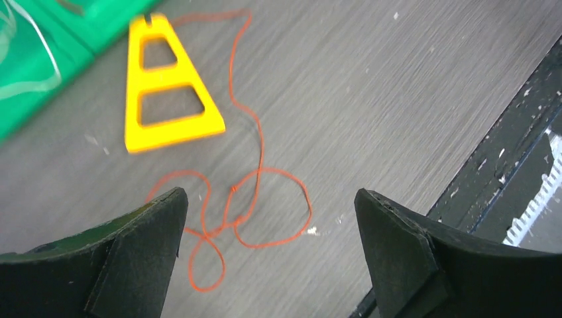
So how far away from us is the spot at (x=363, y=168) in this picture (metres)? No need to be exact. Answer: Looks like 0.33 metres.
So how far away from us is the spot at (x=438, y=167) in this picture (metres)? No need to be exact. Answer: Looks like 0.35 metres.
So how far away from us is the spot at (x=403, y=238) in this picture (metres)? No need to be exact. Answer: Looks like 0.10 metres.
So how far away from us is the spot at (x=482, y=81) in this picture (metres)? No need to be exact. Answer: Looks like 0.37 metres.
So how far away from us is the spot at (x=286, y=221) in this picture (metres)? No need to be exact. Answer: Looks like 0.32 metres.
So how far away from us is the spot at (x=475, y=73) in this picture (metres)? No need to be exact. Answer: Looks like 0.37 metres.
